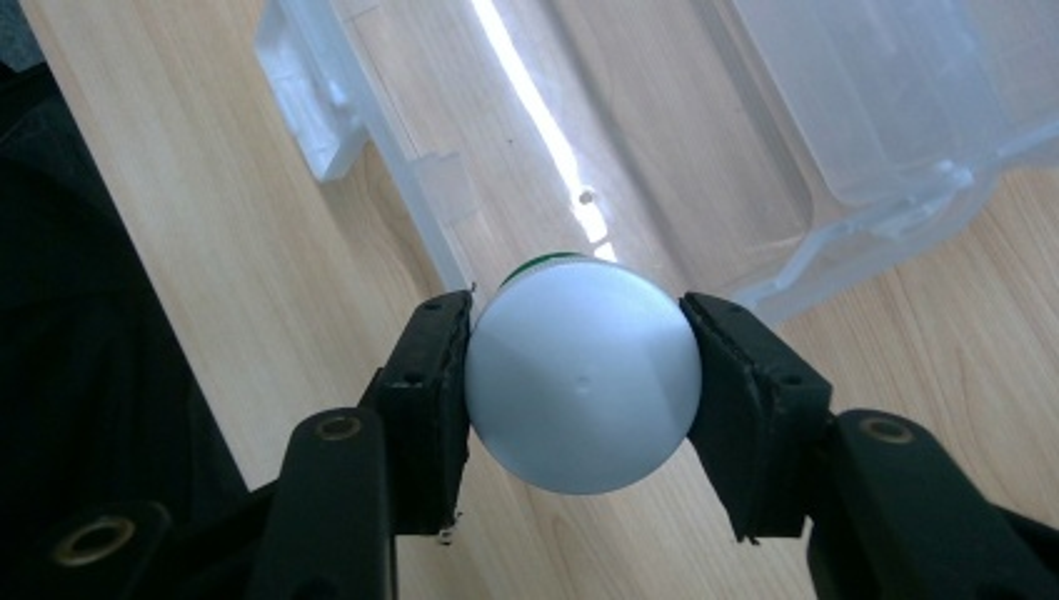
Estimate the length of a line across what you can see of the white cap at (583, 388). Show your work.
True span ≈ 3.8 cm
Edge pixels: (583, 258), (583, 493)
Span in the image = 493 - 258 = 235 px
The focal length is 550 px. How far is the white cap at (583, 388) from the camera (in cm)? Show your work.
Depth = focal length · true span / span in the image = 550 · 3.8 / 235 = 8.9 cm
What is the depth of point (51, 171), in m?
0.356
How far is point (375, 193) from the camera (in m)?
0.281
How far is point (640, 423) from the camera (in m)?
0.087
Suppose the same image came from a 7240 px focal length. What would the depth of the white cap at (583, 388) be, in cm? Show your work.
Depth = focal length · true span / span in the image = 7240 · 3.8 / 235 = 117.1 cm
